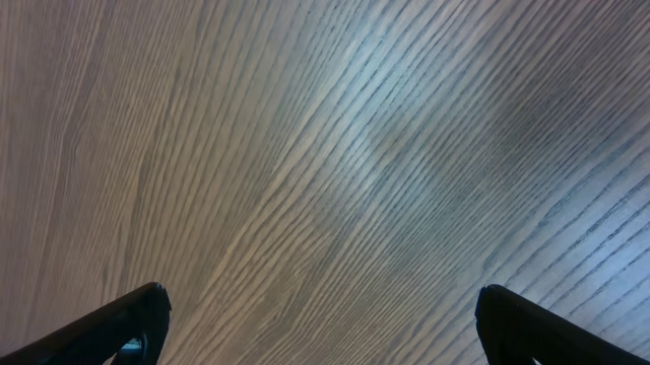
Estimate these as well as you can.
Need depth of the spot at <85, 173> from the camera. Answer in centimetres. 35.4
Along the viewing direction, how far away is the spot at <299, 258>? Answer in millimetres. 285
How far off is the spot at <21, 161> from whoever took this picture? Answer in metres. 0.388
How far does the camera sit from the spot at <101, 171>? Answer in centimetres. 34.5
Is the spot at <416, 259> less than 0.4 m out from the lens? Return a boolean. True
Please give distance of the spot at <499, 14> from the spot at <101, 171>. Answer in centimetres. 38.1
